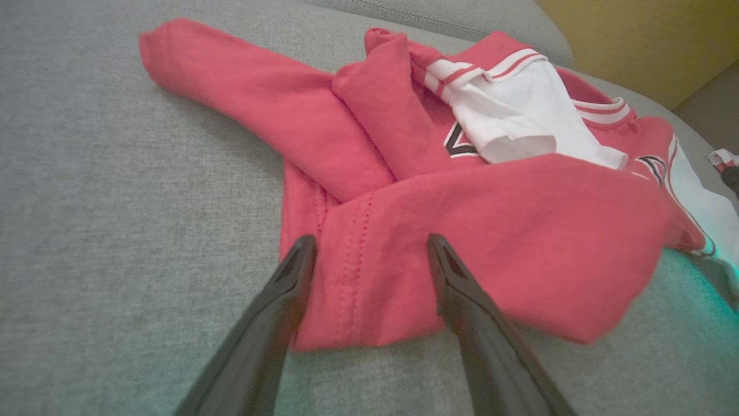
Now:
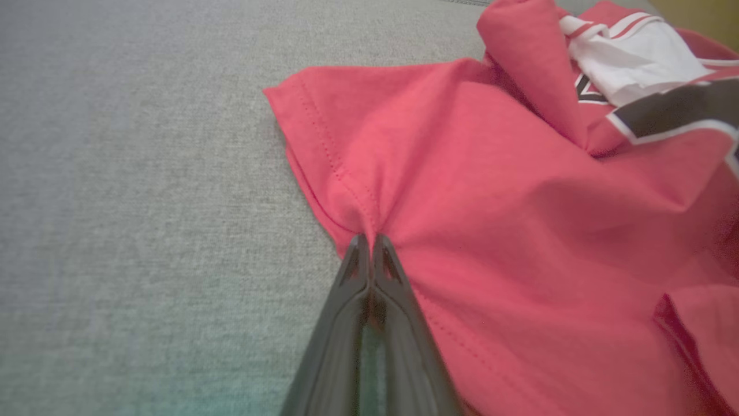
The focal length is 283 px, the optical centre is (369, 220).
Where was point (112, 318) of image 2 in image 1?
out of view
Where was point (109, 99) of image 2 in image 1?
out of view
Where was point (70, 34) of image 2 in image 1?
out of view
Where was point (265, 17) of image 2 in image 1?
[91, 33]
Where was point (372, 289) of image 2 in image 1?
on the gripper
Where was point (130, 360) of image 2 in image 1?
out of view
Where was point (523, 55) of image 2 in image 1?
[374, 115]
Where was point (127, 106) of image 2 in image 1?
out of view
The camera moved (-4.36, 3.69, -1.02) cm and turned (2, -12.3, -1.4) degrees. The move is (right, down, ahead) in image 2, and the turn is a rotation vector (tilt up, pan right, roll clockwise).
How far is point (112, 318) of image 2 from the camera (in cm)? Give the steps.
Same point in image 1: out of view, so can't triangulate
Depth ≈ 7.8 cm
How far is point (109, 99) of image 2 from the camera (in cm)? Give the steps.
Same point in image 1: out of view, so can't triangulate
Depth ≈ 12.2 cm
